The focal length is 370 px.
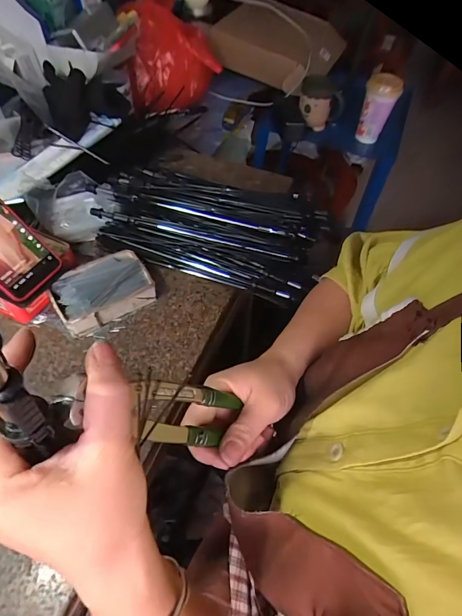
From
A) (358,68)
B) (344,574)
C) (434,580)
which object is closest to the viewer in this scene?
(434,580)

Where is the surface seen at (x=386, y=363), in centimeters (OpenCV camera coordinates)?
(11.0, 3.9, 25.9)

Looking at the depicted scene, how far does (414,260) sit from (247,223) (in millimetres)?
295

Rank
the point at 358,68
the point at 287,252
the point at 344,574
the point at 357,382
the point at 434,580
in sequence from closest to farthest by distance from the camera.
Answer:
the point at 434,580 < the point at 344,574 < the point at 357,382 < the point at 287,252 < the point at 358,68

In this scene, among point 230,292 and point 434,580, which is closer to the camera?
point 434,580

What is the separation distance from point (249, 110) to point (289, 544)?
1224mm

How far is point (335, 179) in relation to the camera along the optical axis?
153.6 centimetres

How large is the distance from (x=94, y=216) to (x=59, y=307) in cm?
17.4

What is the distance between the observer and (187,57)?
85.6 centimetres

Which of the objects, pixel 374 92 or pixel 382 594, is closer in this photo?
pixel 382 594

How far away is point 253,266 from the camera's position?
553mm

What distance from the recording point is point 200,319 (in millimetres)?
518

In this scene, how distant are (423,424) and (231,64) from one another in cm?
117.3

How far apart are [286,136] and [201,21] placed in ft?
1.595

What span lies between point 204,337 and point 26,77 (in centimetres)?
65.8

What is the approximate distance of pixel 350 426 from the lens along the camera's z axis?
0.250m

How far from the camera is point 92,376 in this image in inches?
6.66

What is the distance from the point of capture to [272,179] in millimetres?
720

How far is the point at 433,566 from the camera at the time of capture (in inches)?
6.55

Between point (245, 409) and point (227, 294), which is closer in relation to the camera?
point (245, 409)

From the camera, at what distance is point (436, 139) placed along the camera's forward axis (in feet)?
3.919

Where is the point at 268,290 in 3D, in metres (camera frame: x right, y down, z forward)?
(0.054, -0.025, 0.535)

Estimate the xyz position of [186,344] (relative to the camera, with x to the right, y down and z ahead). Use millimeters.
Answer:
(-59, 49, 493)
